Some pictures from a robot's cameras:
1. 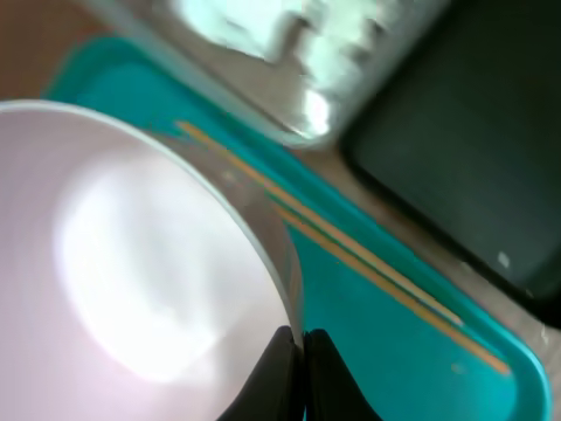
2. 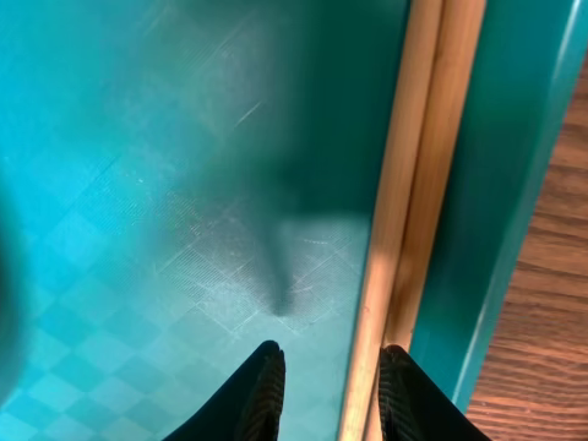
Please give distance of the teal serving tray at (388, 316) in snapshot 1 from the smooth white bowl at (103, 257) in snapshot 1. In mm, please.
184 mm
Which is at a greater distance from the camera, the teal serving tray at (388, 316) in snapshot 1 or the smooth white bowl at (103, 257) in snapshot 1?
the teal serving tray
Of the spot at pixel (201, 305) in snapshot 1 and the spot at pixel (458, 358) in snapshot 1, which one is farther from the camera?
the spot at pixel (458, 358) in snapshot 1
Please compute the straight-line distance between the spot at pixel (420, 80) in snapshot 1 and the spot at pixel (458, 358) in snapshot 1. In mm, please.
186 mm
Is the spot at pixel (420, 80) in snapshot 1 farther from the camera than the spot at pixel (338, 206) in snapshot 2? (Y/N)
Y
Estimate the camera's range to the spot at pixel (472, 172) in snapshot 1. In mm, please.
239 mm
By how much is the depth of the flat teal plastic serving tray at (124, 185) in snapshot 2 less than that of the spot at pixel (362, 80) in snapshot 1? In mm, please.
158 mm
